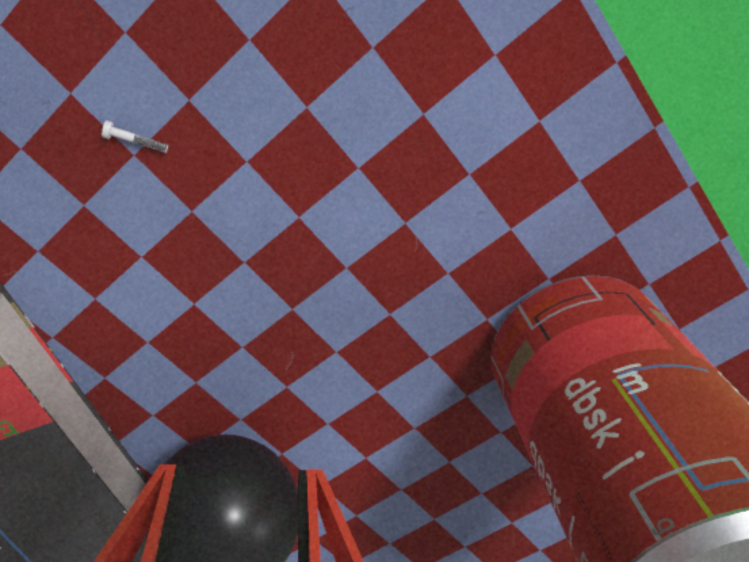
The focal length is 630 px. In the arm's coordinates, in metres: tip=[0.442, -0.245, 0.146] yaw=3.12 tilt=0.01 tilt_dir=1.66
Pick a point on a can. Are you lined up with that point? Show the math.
Can: pixel (646, 471)
Where the gripper would land: (263, 240)
Error right in the image ≈ 0.104 m
Error up in the image ≈ -0.016 m
Image right, in the arm's axes = (cos(yaw), sin(yaw)) = (cos(3.12), sin(3.12)) = (-1.000, 0.022)
Image up, in the arm's axes = (-sin(yaw), cos(yaw)) = (-0.022, -1.000)
Move = error right × image right + error up × image up = 0.104 × (-1.000, 0.022) + (-0.016) × (-0.022, -1.000) = (-0.104, 0.018) m
Target = tip + move = (0.442, -0.245) + (-0.104, 0.018) = (0.338, -0.227) m
Distance to move = √((-0.104)² + 0.018²) = 0.106 m
Lined up (within 0.02 m)? 0.106 ≥ 0.02, so no
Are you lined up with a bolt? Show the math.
Bolt: pixel (130, 137)
Where the gripper would land: (263, 240)
Error right in the image ≈ -0.046 m
Error up in the image ≈ 0.038 m
Image right, in the arm's axes = (cos(yaw), sin(yaw)) = (cos(3.12), sin(3.12)) = (-1.000, 0.022)
Image up, in the arm's axes = (-sin(yaw), cos(yaw)) = (-0.022, -1.000)
Move = error right × image right + error up × image up = -0.046 × (-1.000, 0.022) + 0.038 × (-0.022, -1.000) = (0.045, -0.039) m
Target = tip + move = (0.442, -0.245) + (0.045, -0.039) = (0.487, -0.284) m
Distance to move = √(0.045² + (-0.039)²) = 0.060 m
Lined up (within 0.02 m)? 0.060 ≥ 0.02, so no
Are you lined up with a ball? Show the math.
Ball: pixel (232, 515)
Where the gripper would land: (263, 240)
Error right in the image ≈ -0.008 m
Error up in the image ≈ -0.088 m
Image right, in the arm's axes = (cos(yaw), sin(yaw)) = (cos(3.12), sin(3.12)) = (-1.000, 0.022)
Image up, in the arm's axes = (-sin(yaw), cos(yaw)) = (-0.022, -1.000)
Move = error right × image right + error up × image up = -0.008 × (-1.000, 0.022) + (-0.088) × (-0.022, -1.000) = (0.010, 0.088) m
Target = tip + move = (0.442, -0.245) + (0.010, 0.088) = (0.452, -0.157) m
Distance to move = √(0.010² + 0.088²) = 0.089 m
Lined up (within 0.02 m)? 0.089 ≥ 0.02, so no
